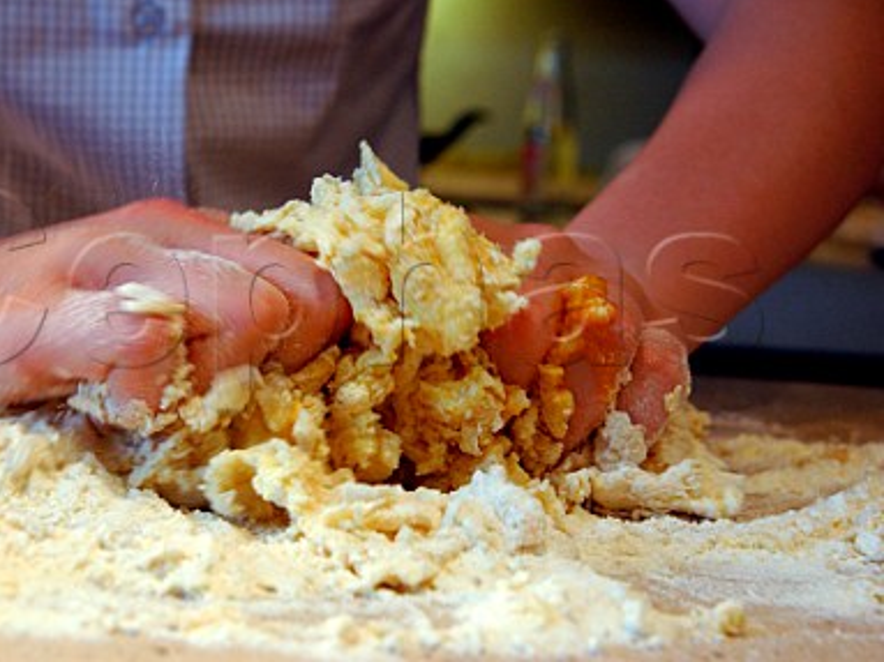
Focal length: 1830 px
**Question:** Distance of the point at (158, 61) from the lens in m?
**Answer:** 1.43 m

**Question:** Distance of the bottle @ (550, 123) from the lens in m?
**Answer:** 2.90 m

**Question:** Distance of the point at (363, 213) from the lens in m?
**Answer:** 1.19 m

